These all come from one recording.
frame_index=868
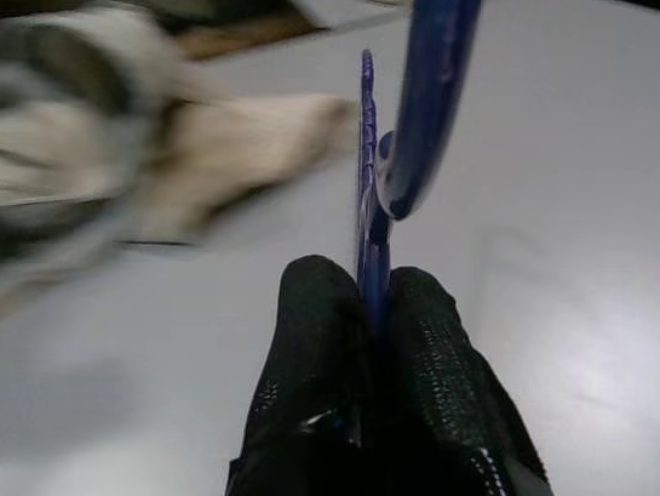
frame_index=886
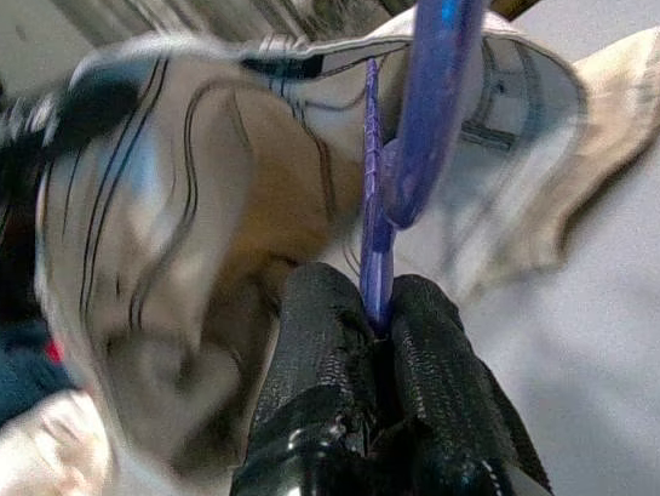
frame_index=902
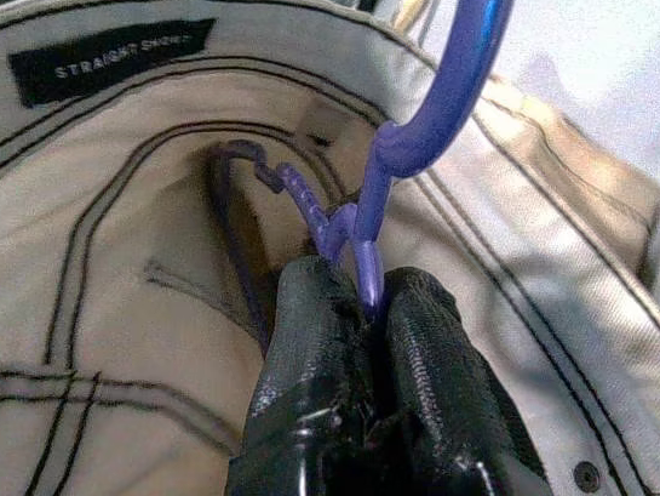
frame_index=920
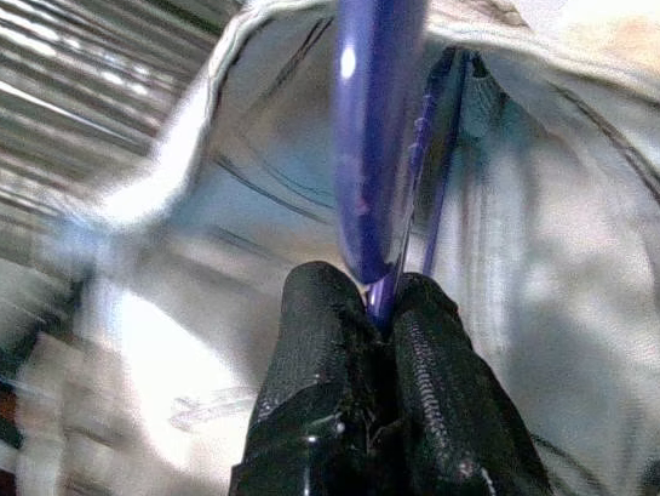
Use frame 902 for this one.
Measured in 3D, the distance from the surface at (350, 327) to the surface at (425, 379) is 13mm.
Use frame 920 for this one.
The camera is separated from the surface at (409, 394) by 66mm.
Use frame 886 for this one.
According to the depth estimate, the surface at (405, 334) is 74mm from the camera.
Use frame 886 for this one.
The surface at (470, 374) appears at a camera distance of 67mm.
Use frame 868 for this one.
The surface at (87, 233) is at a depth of 325mm.
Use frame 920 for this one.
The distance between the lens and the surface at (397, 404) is 69mm.
